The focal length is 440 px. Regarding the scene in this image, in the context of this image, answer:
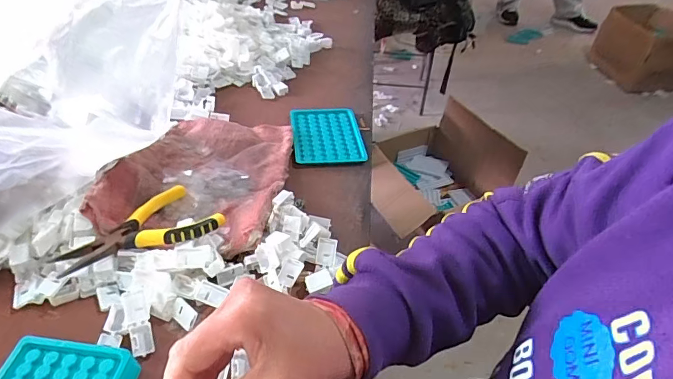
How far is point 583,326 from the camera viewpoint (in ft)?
0.840

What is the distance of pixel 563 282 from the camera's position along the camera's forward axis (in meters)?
0.288

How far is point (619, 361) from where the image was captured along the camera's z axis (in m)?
0.229

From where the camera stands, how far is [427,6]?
182.2cm

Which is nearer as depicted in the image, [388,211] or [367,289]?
[367,289]

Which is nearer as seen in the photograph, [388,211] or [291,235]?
[291,235]

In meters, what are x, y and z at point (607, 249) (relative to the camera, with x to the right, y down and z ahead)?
(0.154, 0.034, 0.258)

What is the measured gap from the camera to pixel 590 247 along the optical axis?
27.0 centimetres

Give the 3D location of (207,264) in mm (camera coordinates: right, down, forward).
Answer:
(-124, 72, 410)

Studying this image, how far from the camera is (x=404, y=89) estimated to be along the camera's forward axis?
2.053 meters

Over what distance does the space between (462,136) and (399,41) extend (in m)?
0.986

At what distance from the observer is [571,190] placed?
318mm

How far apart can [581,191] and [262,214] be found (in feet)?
0.944

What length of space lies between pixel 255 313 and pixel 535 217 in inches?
9.02

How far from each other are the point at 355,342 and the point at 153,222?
301 millimetres

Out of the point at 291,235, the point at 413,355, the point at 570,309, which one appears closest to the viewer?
the point at 570,309

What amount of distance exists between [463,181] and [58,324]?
1.441m

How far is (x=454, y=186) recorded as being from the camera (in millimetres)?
1609

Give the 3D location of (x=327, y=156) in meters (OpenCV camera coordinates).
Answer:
(-0.014, -0.045, 0.588)

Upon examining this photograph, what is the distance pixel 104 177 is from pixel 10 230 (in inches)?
3.99

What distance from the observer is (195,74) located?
2.291ft

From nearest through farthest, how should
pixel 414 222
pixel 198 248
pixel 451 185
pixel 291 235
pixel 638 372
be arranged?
pixel 638 372, pixel 198 248, pixel 291 235, pixel 414 222, pixel 451 185

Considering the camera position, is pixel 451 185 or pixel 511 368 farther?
pixel 451 185
